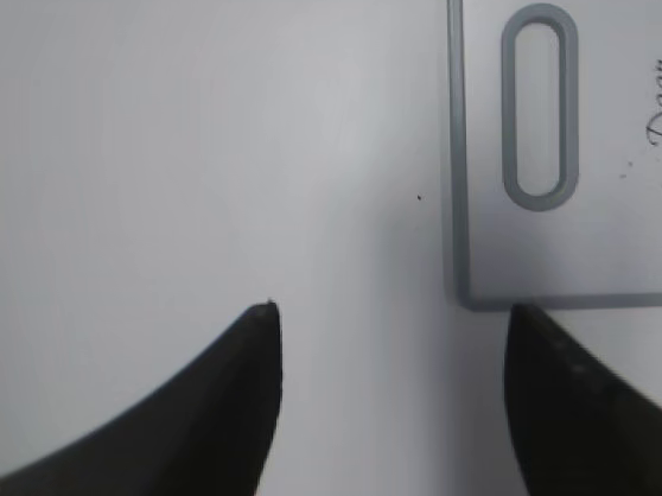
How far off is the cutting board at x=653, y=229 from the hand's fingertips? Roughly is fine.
About 0.25 meters
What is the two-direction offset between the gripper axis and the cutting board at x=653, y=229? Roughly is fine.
0.14 meters right and 0.06 meters down
